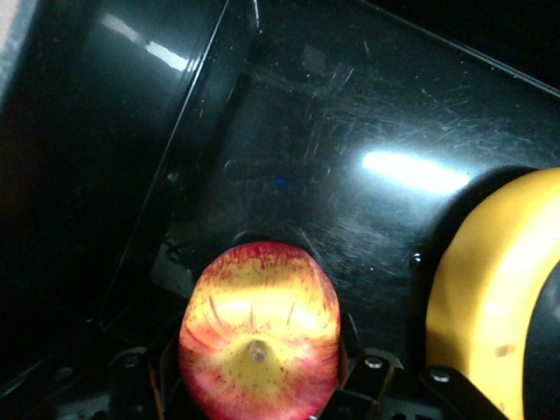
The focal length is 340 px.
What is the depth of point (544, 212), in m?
0.146
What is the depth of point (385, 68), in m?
0.174
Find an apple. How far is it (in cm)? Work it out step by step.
Pixel: (259, 334)
Edge pixels: (180, 330), (339, 330)
Size in the image = 339 - 180 = 159 px
True size ≈ 5.9 cm
Distance from the camera = focal length * true size / size in the image = 340 * 5.9 / 159 = 12.6 cm
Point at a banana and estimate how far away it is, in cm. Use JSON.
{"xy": [499, 262], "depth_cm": 14.7}
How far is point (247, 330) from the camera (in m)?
0.119
